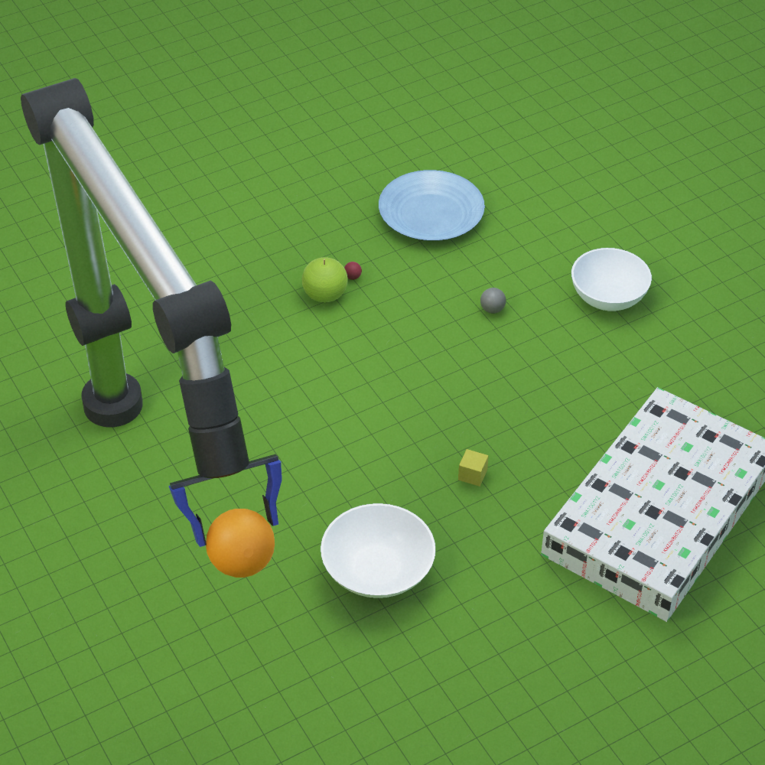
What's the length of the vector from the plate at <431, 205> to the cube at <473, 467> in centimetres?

They're about 59 centimeters apart.

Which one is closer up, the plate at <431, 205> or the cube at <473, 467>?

The cube is closer to the camera.

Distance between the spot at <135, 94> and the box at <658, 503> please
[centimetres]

~126 centimeters

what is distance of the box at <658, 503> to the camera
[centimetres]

233 centimeters or so.

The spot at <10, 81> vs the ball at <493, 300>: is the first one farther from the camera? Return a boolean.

True

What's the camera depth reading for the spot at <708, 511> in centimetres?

About 232 centimeters from the camera.

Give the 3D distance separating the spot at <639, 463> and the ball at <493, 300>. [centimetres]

roughly 39 centimeters

